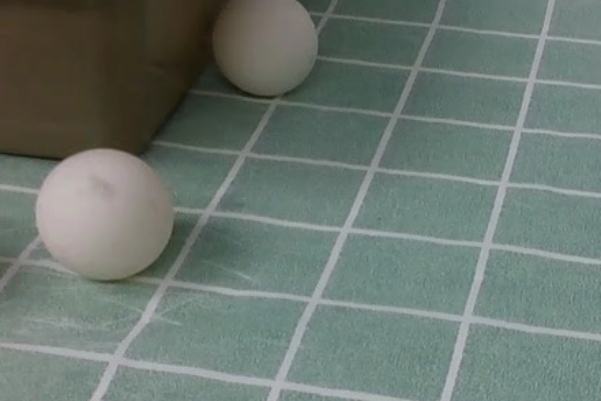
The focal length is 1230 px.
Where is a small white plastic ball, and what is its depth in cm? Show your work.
Position in the image: (102, 206)
Opposite edges: (36, 214), (172, 214)
Size in the image = 172 - 36 = 136 px
Physical size ≈ 3.9 cm
Depth = focal length · physical size / size in the image = 1230 · 3.9 / 136 = 35.3 cm
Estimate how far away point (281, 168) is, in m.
0.428
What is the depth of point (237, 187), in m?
0.418
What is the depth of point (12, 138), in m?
0.421
